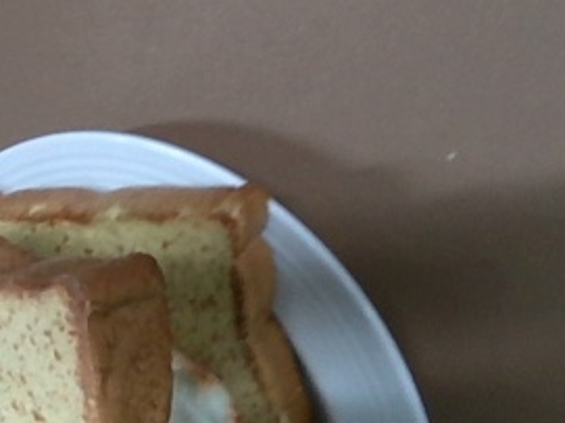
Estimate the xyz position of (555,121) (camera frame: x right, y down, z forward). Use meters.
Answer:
(0.072, -0.024, 0.228)

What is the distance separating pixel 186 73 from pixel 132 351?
0.132 metres

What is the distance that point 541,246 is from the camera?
0.778ft

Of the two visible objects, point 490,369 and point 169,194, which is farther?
point 490,369

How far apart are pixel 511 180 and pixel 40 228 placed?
139mm

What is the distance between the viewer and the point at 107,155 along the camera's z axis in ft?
0.813

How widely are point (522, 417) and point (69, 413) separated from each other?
0.145 m

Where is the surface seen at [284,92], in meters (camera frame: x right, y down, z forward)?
(0.000, -0.038, 0.258)

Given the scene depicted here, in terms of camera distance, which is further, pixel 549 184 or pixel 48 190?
pixel 48 190

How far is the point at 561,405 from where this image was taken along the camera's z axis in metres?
0.244

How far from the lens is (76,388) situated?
0.156m

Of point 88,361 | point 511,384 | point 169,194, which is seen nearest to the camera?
point 88,361

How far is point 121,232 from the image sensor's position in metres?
0.231

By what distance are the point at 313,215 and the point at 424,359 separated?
56 millimetres

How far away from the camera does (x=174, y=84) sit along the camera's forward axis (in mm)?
272

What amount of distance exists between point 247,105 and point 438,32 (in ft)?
0.211

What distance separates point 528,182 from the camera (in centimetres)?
23.4

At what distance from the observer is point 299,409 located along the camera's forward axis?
242 millimetres

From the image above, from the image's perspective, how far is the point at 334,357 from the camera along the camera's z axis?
235mm

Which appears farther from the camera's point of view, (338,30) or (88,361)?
(338,30)

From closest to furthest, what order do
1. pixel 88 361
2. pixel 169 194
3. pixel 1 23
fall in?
pixel 88 361 < pixel 169 194 < pixel 1 23

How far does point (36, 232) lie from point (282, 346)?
3.26 inches

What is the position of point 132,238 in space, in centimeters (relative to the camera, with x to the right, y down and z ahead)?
(-4.4, 0.8, 23.0)
